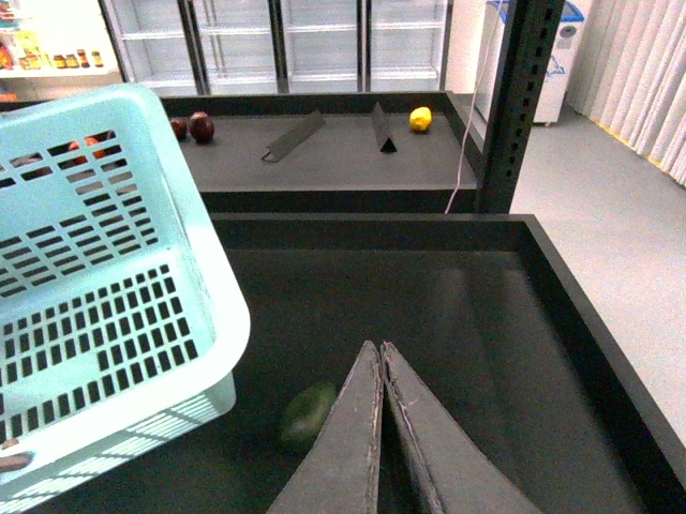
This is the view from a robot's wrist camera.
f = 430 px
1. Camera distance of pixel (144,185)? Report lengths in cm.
42.2 centimeters.
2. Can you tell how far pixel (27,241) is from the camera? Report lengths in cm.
40.8 centimeters.
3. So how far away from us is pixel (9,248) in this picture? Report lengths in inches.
15.8 inches.
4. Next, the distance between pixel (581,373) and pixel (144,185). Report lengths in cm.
59.0 centimeters.
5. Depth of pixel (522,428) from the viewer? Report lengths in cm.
52.2 centimeters.
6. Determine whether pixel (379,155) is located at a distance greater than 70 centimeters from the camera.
Yes.
